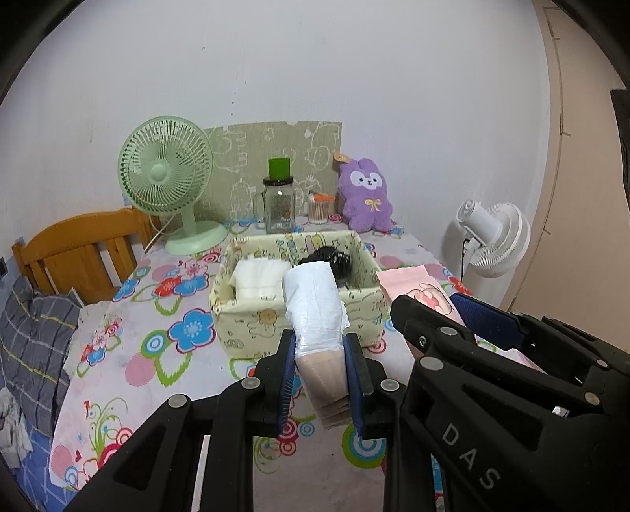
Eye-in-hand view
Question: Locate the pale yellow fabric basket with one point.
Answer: column 236, row 315

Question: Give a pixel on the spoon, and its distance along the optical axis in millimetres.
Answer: not in this picture

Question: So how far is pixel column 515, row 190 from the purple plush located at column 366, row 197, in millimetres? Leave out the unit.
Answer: 853

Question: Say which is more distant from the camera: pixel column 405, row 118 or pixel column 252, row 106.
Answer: pixel column 405, row 118

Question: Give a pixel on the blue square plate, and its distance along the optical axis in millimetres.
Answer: not found

